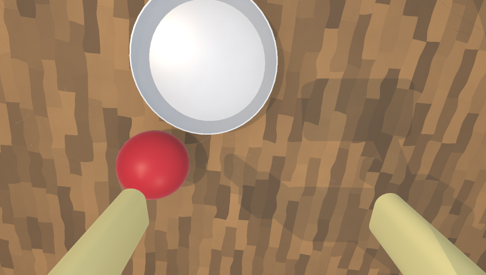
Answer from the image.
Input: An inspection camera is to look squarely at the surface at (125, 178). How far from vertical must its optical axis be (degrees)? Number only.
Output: 25
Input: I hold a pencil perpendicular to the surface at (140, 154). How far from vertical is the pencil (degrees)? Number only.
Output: 37
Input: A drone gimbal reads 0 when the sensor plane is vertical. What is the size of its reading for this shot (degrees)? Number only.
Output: 73
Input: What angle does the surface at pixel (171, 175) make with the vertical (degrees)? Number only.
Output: 44
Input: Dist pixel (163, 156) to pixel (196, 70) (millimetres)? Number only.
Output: 77
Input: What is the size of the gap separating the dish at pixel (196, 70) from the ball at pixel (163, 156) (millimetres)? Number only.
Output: 7
